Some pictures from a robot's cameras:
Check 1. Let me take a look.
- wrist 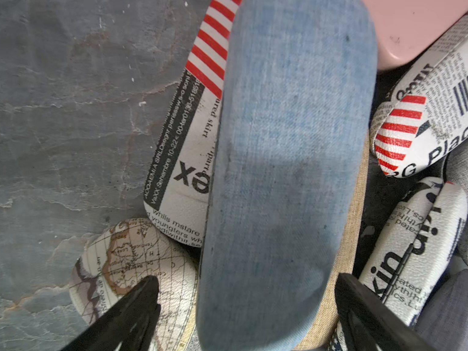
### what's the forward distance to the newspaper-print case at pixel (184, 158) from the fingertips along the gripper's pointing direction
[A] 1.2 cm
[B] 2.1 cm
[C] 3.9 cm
[C]

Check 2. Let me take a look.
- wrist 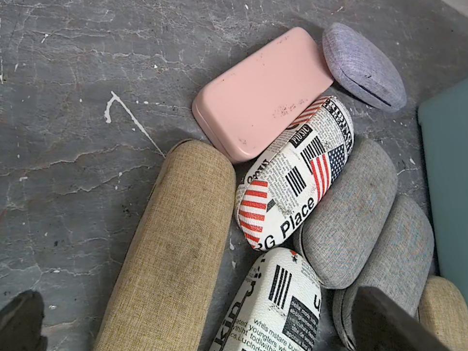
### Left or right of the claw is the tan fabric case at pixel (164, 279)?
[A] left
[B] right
[A]

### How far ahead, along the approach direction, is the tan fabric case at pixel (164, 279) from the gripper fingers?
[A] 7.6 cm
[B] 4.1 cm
[A]

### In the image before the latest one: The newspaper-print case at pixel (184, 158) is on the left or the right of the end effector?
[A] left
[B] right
[A]

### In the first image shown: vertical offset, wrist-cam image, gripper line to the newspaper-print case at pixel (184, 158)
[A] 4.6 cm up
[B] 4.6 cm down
[A]

